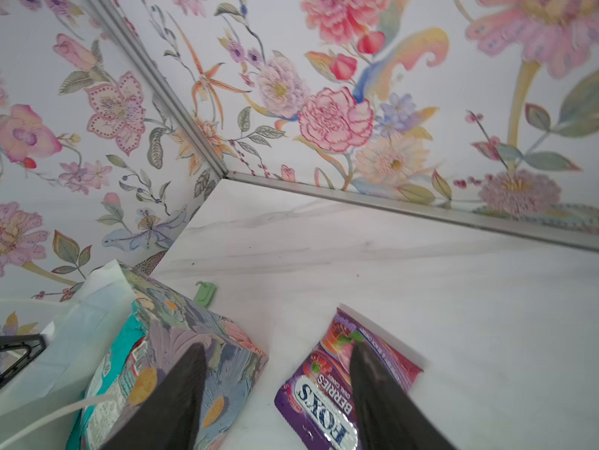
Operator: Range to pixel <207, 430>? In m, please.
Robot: Close to 0.324 meters.
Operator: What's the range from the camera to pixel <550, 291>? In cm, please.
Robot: 37.1 centimeters or so.
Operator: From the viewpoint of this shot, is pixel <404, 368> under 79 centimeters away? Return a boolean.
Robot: True
